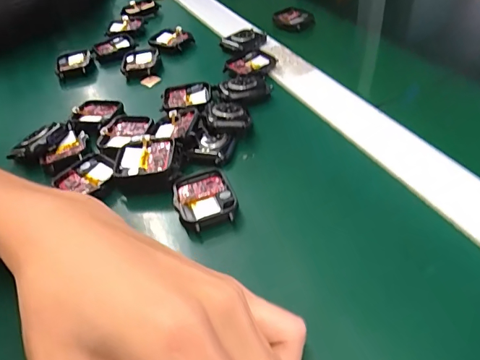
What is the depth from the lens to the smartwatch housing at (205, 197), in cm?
26.6
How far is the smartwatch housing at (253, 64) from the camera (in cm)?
38.5
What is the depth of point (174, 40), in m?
0.44
